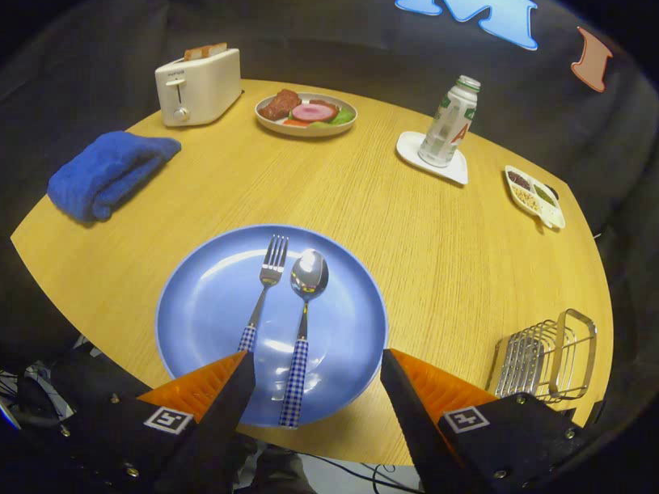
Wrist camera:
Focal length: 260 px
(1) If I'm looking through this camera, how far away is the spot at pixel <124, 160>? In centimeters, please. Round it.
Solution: 22 cm
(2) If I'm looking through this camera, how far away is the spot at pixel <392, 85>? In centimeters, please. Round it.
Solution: 47 cm
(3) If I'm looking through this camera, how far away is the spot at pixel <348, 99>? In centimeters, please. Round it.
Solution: 51 cm
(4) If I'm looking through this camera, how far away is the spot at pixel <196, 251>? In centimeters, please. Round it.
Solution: 20 cm
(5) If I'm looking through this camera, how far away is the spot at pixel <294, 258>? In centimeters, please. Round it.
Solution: 23 cm
